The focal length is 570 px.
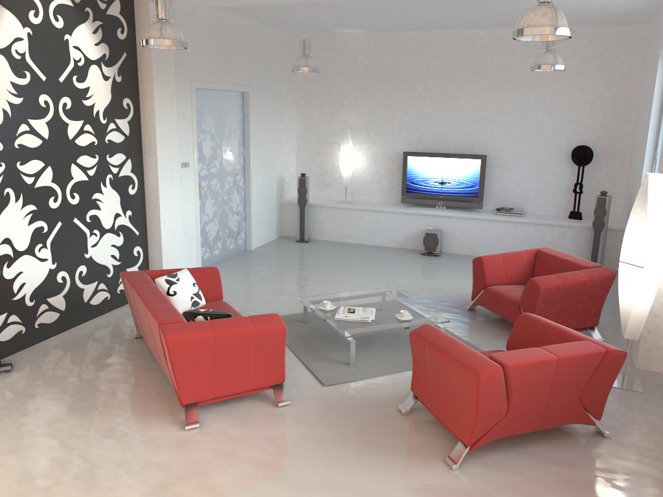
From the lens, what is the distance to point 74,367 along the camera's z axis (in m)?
4.99

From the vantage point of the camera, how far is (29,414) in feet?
13.8

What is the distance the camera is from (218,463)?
3.68 meters

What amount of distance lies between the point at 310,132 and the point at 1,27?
20.0 feet

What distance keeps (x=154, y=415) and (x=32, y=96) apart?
3.07m

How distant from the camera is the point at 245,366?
429 cm

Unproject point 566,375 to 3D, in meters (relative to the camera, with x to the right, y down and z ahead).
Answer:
(1.50, 0.81, 3.68)

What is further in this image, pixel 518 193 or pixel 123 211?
pixel 518 193

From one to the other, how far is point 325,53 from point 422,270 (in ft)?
14.2

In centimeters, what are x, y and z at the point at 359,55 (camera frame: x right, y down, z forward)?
(48, -329, 978)

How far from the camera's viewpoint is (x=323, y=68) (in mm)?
10054

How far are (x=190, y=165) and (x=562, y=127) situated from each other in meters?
5.65

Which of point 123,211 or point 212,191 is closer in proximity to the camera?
point 123,211

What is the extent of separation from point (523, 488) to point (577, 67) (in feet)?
23.4

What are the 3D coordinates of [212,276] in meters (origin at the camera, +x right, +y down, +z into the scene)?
(-1.16, 0.28, 5.63)

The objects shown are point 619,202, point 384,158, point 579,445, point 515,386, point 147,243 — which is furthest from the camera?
point 384,158

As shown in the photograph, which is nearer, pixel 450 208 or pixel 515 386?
pixel 515 386

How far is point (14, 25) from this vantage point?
4.91 meters

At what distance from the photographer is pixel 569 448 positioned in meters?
3.91

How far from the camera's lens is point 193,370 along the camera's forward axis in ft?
13.4

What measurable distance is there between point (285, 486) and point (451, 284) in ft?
15.3

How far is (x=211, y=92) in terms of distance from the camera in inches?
313

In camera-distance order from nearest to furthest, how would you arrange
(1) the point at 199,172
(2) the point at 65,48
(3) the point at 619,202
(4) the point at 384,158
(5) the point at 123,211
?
(2) the point at 65,48, (5) the point at 123,211, (1) the point at 199,172, (3) the point at 619,202, (4) the point at 384,158
